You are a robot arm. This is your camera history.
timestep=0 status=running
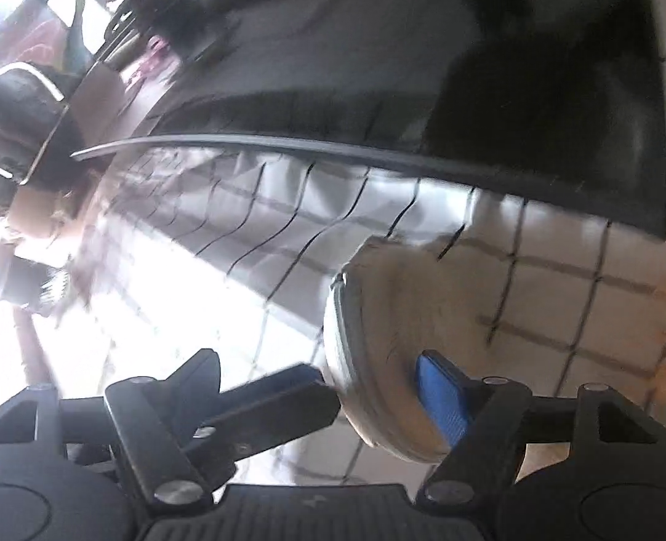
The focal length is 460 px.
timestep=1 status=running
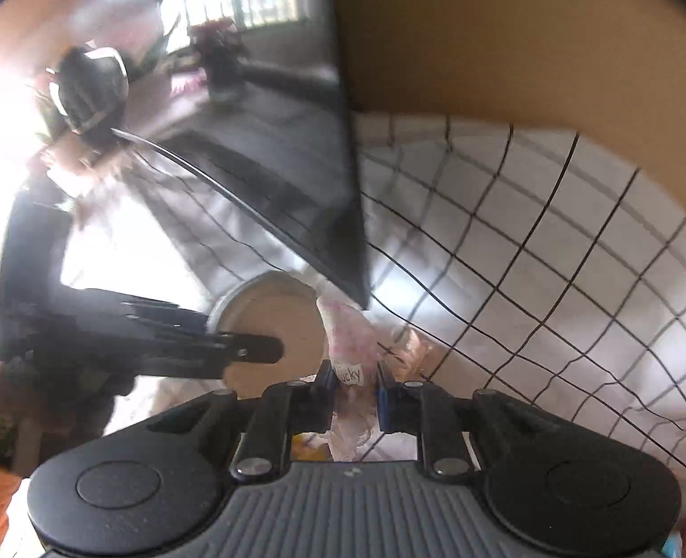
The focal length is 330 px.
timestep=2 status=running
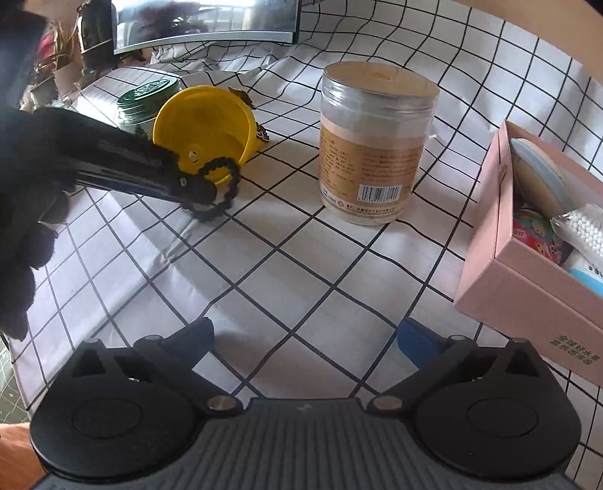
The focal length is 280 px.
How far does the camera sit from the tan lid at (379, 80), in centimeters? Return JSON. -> {"result_cm": 13.8}
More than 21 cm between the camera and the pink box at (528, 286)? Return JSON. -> {"result": false}
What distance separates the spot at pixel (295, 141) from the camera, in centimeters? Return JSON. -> {"result_cm": 27.5}
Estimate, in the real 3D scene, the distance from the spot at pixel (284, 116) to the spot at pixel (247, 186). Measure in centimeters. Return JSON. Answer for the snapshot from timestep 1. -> {"result_cm": 12.9}
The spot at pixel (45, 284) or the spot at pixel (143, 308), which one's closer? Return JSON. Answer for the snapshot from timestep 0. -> {"result": "spot at pixel (143, 308)"}
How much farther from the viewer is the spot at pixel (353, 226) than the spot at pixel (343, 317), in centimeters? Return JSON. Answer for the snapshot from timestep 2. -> {"result_cm": 4.4}
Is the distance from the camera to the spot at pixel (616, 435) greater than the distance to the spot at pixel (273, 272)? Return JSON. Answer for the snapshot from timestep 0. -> {"result": false}
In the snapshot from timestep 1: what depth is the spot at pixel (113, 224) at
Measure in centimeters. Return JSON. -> {"result_cm": 46.4}
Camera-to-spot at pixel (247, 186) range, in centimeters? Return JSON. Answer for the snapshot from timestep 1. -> {"result_cm": 27.9}
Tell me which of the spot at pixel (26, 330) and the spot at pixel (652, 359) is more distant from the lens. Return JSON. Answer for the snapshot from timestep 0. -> {"result": "spot at pixel (26, 330)"}
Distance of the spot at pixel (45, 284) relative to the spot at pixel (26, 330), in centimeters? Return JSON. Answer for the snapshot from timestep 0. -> {"result_cm": 19.0}
